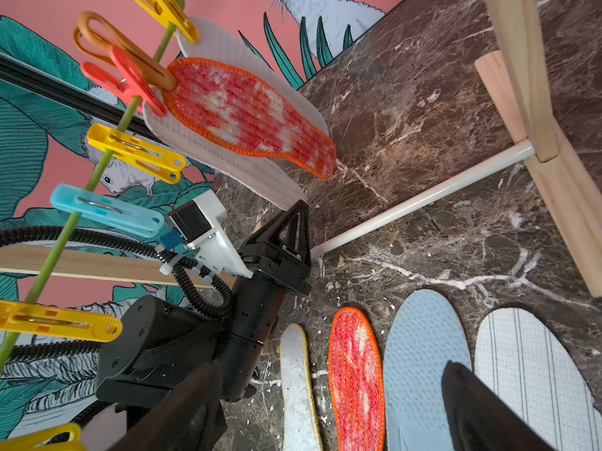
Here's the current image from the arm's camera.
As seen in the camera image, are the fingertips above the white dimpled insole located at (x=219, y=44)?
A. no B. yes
A. no

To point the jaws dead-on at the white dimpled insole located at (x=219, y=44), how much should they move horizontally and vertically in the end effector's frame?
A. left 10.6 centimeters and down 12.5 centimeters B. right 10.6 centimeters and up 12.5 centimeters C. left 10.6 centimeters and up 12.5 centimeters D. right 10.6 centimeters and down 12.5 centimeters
C. left 10.6 centimeters and up 12.5 centimeters

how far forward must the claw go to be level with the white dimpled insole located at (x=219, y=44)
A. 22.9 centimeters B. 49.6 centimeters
A. 22.9 centimeters

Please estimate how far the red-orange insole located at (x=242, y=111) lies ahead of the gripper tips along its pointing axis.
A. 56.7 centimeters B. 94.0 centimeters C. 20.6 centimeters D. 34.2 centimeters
C. 20.6 centimeters

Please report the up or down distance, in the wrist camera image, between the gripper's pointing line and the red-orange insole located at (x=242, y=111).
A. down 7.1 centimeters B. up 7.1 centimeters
B. up 7.1 centimeters

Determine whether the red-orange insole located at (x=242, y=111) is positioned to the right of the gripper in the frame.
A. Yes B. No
B. No

